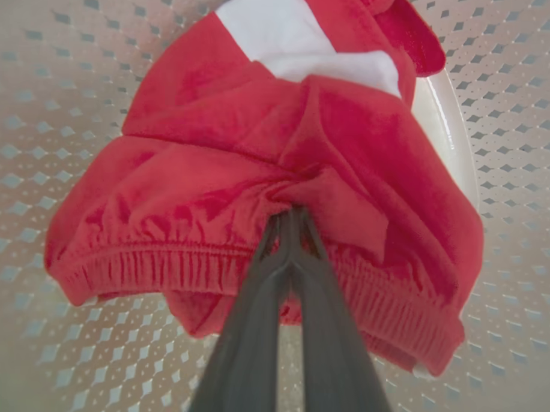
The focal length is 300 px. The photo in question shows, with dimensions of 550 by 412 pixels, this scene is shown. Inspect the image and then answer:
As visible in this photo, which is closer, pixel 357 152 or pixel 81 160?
pixel 357 152

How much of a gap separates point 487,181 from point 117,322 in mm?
263

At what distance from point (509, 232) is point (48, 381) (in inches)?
10.71

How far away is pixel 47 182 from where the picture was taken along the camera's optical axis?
143 mm

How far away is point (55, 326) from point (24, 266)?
2.9 cm

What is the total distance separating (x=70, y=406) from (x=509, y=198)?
0.275 metres

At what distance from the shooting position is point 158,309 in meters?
0.195

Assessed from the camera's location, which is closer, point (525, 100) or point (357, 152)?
point (357, 152)

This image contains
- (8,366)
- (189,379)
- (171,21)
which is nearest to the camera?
(8,366)

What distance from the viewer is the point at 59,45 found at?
12.6cm

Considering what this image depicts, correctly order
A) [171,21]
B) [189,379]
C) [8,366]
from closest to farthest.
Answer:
[8,366], [171,21], [189,379]

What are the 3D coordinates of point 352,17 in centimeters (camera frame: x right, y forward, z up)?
(4.0, 14.6, 9.8)

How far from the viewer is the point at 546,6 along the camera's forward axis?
0.131 m

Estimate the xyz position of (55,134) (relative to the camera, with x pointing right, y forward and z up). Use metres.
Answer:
(-0.105, 0.145, 0.035)

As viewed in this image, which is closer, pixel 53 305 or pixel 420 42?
pixel 53 305

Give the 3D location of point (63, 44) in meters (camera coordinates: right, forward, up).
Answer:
(-0.090, 0.127, 0.069)

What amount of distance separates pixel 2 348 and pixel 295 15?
18.6 centimetres

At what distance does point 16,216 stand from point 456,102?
275mm

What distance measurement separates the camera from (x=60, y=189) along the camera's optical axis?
5.89 inches

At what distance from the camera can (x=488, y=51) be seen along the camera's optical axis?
0.173 m

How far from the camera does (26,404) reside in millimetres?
110

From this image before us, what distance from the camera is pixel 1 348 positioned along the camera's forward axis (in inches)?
4.38

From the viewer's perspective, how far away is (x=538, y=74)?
15.3cm
